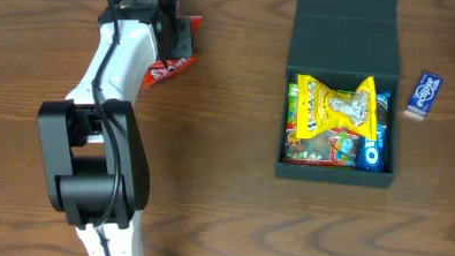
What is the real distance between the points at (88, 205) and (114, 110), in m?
0.11
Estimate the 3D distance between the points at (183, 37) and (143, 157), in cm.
35.0
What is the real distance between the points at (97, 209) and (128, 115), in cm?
11.2
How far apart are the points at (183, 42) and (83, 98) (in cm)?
35.0
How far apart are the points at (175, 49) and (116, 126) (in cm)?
37.8
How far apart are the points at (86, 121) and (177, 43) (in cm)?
34.9
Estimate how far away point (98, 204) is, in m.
0.57
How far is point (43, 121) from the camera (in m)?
0.54
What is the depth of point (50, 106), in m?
0.55
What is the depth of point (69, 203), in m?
0.56
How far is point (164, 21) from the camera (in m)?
0.73
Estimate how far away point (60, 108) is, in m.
0.55
